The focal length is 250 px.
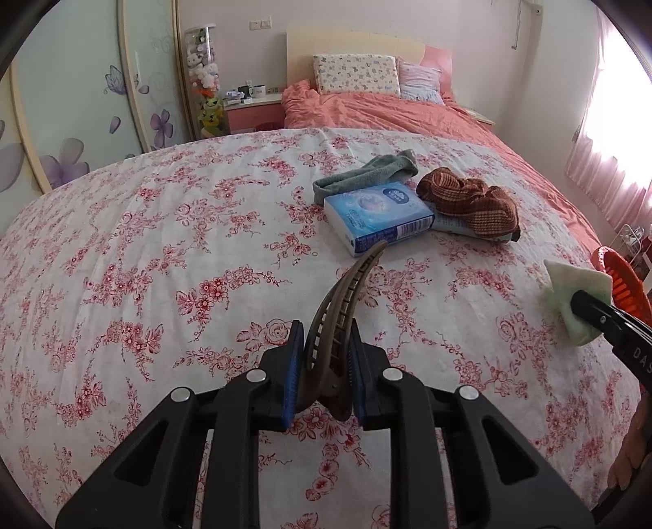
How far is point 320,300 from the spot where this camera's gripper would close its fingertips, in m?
0.03

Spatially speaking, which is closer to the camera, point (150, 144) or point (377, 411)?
point (377, 411)

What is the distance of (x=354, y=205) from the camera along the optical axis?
18.1 centimetres

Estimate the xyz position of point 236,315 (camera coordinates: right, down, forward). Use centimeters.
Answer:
(-5.3, 3.0, 14.4)

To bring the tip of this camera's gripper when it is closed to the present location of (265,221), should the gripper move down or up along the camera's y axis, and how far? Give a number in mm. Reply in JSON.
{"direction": "up", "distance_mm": 70}

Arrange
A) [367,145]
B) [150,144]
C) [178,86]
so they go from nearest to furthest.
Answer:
[367,145] → [150,144] → [178,86]

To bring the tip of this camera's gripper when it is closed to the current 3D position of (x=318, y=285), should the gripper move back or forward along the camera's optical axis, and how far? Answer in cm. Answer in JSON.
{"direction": "forward", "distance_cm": 3.0}

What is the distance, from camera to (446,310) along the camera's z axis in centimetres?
15.0

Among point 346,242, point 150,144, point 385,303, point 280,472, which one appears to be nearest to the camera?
point 280,472

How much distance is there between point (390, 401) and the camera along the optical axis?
0.07 metres

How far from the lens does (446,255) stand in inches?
7.17

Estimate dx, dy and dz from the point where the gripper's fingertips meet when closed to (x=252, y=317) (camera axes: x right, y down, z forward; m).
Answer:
(-0.043, -0.004, 0.013)

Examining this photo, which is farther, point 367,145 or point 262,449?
point 367,145

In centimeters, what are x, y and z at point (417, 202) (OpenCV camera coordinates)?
(7.4, -5.0, 18.5)

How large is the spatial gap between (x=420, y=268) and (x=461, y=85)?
280.1cm

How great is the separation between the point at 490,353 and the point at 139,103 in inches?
68.36

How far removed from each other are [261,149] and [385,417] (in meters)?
0.32

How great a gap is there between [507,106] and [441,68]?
1.17 m

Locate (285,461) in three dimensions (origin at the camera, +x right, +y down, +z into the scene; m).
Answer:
(-0.019, 0.093, 0.092)

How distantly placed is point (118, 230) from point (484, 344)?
331 millimetres

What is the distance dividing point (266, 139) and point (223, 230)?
197 millimetres

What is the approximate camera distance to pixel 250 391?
0.215ft

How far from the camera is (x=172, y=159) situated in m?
0.29

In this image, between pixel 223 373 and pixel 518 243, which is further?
pixel 518 243

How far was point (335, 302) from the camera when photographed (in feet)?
0.36

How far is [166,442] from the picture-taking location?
4.1 centimetres

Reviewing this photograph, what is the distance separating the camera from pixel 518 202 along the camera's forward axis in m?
0.25
